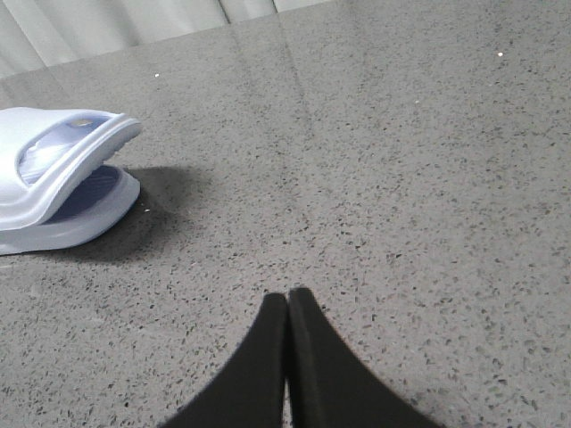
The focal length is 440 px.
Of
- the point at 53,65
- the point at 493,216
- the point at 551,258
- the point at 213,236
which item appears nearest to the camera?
the point at 551,258

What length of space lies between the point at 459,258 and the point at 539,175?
6.9 centimetres

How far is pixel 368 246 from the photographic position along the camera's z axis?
235 mm

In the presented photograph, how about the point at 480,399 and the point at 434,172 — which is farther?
the point at 434,172

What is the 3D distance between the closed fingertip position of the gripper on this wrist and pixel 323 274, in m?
0.12

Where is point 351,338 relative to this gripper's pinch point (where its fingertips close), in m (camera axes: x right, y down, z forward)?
(0.028, 0.029, 0.082)

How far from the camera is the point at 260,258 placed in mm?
255

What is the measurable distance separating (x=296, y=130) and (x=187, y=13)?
1.255ft

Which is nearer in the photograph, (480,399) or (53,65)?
(480,399)

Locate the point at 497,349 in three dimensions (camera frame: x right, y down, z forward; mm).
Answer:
(83, 57, 174)

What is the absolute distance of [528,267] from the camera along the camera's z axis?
0.646ft

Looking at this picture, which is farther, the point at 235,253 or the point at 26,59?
the point at 26,59

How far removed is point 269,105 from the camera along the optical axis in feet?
1.28

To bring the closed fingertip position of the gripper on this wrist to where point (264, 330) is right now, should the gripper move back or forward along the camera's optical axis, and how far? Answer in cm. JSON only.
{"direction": "back", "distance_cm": 2.6}

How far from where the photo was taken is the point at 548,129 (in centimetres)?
25.7

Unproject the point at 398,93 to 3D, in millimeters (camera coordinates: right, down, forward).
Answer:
(85, -86, 339)

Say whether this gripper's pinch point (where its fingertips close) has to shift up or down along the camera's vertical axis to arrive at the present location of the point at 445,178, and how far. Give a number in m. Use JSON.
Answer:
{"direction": "up", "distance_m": 0.047}

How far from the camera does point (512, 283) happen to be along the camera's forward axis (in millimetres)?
193

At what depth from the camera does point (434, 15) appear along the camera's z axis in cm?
41.5

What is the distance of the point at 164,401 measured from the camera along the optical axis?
20.6 centimetres

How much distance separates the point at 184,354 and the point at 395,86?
250 millimetres

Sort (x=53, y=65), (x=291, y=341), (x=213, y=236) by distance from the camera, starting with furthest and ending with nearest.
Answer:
1. (x=53, y=65)
2. (x=213, y=236)
3. (x=291, y=341)

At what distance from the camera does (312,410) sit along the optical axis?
0.212ft

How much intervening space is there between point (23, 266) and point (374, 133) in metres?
0.28

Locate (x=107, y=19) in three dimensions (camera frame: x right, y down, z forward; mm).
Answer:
(-278, -285, 676)

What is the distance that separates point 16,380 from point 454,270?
9.58 inches

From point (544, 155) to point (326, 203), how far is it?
124 mm
